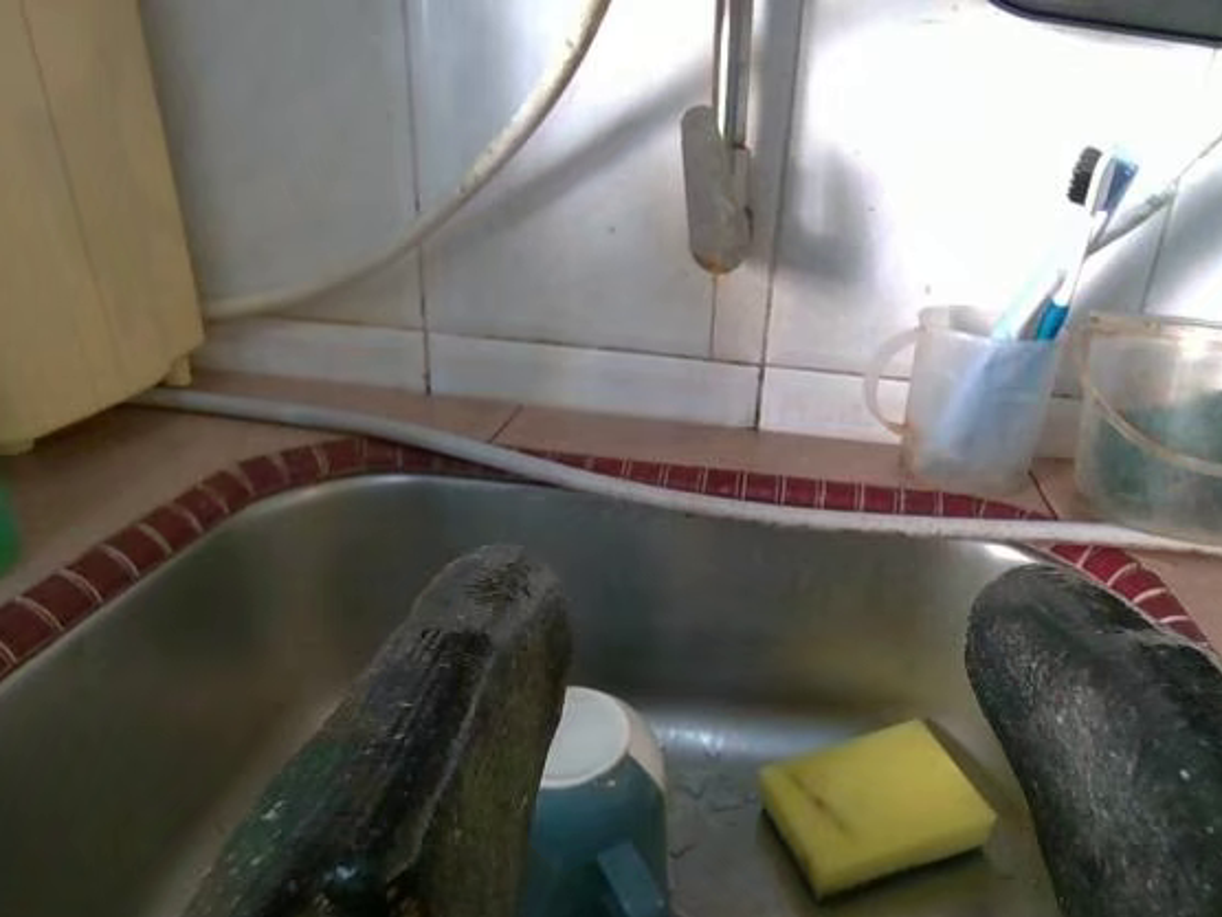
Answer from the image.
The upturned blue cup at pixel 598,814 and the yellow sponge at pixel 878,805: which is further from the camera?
the yellow sponge
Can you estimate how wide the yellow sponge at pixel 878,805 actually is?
roughly 0.097 m
